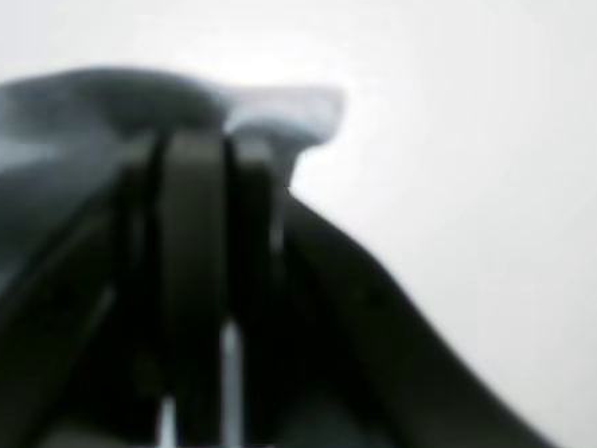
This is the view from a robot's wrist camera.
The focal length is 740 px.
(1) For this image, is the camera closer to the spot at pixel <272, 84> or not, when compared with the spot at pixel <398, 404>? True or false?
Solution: False.
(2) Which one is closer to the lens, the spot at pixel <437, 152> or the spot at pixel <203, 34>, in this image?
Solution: The spot at pixel <203, 34>.
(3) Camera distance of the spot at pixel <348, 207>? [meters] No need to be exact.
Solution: 0.30m.
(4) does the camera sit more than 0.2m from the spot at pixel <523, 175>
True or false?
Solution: True.
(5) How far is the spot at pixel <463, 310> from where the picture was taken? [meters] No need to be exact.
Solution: 0.34m.
